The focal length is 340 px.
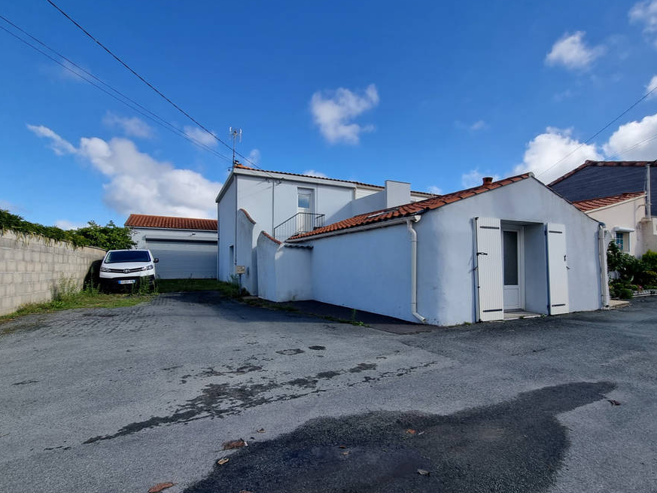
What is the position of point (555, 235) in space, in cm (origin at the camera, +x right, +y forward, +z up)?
(580, 847, 25)

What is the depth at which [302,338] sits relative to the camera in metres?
6.07

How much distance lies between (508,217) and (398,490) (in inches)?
298

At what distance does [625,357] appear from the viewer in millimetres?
4642

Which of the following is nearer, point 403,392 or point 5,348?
point 403,392

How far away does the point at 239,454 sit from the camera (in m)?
2.34

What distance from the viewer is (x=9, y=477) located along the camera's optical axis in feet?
6.95

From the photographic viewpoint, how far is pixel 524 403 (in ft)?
10.4

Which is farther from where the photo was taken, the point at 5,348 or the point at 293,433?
the point at 5,348

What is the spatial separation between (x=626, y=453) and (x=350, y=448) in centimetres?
196

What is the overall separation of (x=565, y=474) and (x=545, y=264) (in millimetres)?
7451

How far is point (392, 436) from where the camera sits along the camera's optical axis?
2.57m

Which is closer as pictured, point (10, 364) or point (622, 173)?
point (10, 364)

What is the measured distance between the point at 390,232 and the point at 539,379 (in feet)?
16.1

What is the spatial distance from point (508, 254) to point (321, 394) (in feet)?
23.9

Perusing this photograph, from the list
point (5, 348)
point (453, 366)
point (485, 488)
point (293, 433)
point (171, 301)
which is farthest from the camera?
point (171, 301)

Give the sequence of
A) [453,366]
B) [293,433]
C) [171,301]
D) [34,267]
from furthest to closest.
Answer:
[171,301] > [34,267] > [453,366] > [293,433]

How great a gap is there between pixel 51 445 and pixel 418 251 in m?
6.58

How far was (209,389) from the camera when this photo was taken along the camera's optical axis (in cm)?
360

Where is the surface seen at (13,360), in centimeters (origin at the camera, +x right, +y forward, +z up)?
(-422, 460, -155)

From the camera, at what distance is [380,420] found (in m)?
2.86

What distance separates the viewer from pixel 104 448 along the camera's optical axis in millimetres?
2450

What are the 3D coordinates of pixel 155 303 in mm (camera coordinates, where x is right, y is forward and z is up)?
(-5465, 10807, -1838)
